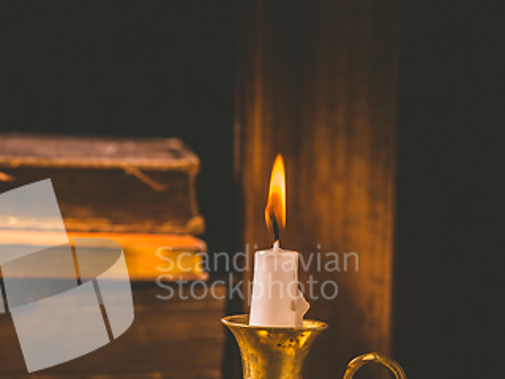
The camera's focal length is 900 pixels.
Out of the spot at pixel (412, 65) and the candle flame, which one is the farther away?
[A] the spot at pixel (412, 65)
[B] the candle flame
=> [A]
What is the range offset of the spot at pixel (455, 149) behind the burning candle seen at (276, 267)?
[A] 28.7 cm
[B] 13.7 cm
=> [B]
Can you tell how far the spot at pixel (417, 59) is from the camera?
[A] 25.8 cm
[B] 47.0 cm
=> [B]
Estimate the distance between the camera and the spot at pixel (73, 62).
[A] 232.7 cm
[B] 29.7 cm
[C] 117.1 cm
[D] 59.0 cm
=> [D]
